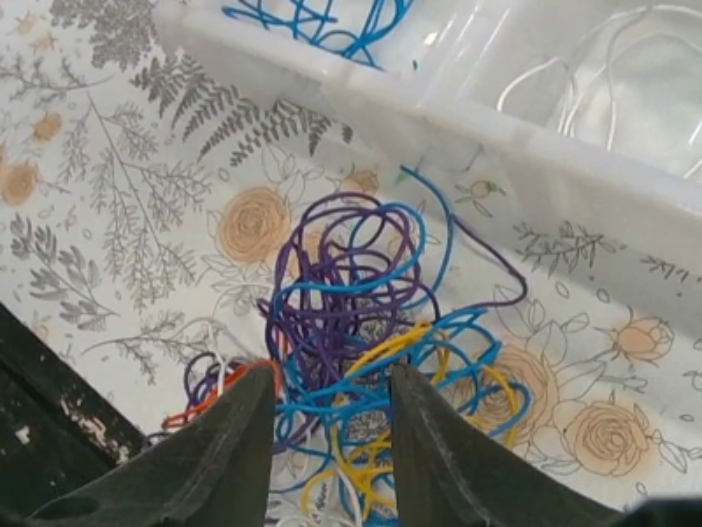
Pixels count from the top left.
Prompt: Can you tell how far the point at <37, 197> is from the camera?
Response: 408 millimetres

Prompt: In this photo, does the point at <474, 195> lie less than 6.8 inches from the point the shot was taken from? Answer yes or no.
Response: No

